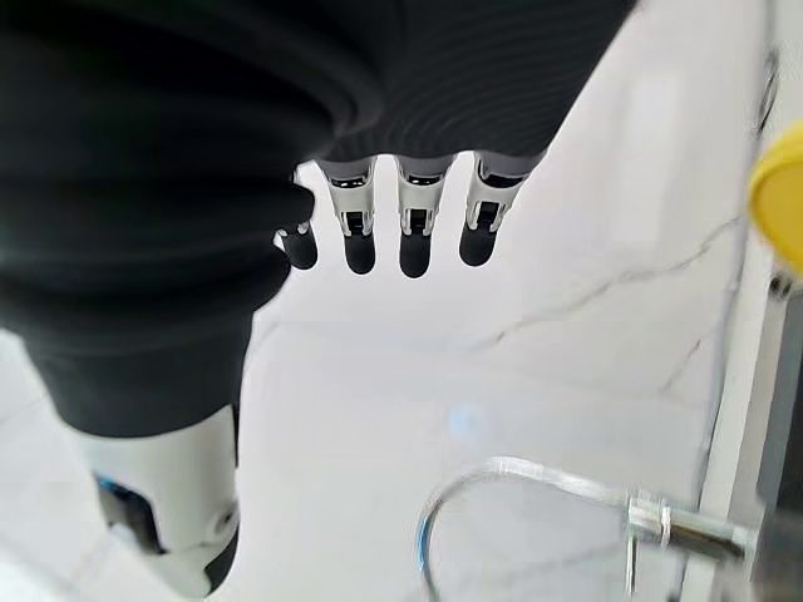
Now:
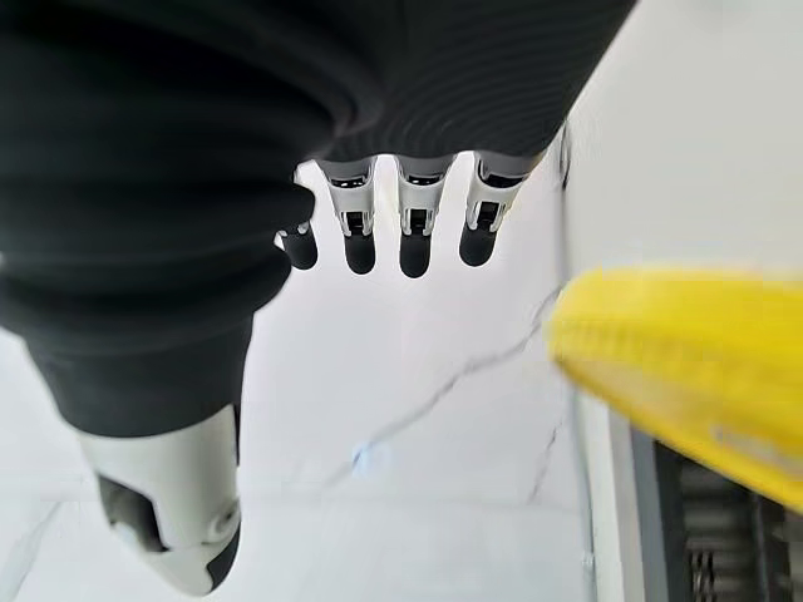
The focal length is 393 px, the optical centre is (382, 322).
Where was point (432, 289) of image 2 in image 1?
[606, 203]
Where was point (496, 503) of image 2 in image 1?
[624, 391]
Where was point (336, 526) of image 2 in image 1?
[476, 382]
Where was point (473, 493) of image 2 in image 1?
[605, 380]
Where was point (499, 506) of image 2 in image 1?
[628, 394]
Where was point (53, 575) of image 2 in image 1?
[255, 375]
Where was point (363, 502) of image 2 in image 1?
[503, 369]
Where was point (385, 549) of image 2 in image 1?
[514, 408]
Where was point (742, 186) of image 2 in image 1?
out of view
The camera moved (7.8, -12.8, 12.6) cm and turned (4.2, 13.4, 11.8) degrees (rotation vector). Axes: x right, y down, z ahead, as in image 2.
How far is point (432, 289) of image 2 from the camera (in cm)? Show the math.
In image 1: (606, 203)
Lens distortion: small
Without the rotation = (606, 203) rotated by (-4.2, -13.4, -11.8) degrees = (472, 213)
Disparity in y = 213 − 289 = -76 px
Pixels from centre = 213 − 322 = -109 px
Depth = (focal length × move down − pixels from centre × move ahead) ÷ disparity = (393 × (-12.8) − (-109) × 12.6) ÷ (-76) = (-5030.4 − (-1373.4)) ÷ (-76) = -3657 ÷ (-76) = 48.1 cm
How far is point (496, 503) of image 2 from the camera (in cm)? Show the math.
In image 1: (624, 391)
Lens distortion: small
Without the rotation = (624, 391) rotated by (-4.2, -13.4, -11.8) degrees = (524, 374)
Disparity in y = 374 − 503 = -129 px
Pixels from centre = 374 − 322 = 52 px
Depth = (focal length × move down − pixels from centre × move ahead) ÷ disparity = (393 × (-12.8) − 52 × 12.6) ÷ (-129) = (-5030.4 − 655.2) ÷ (-129) = -5685.6 ÷ (-129) = 44.1 cm
